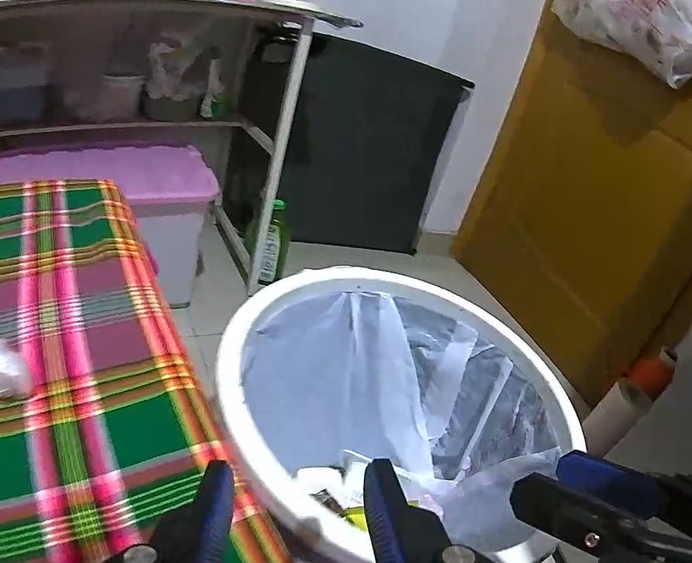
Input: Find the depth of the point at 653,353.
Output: ~101.9 cm
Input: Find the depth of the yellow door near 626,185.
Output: ~108.7 cm
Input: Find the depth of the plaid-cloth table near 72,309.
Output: ~23.3 cm
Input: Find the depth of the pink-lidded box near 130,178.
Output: ~83.8 cm
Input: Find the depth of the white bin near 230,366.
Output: ~22.4 cm
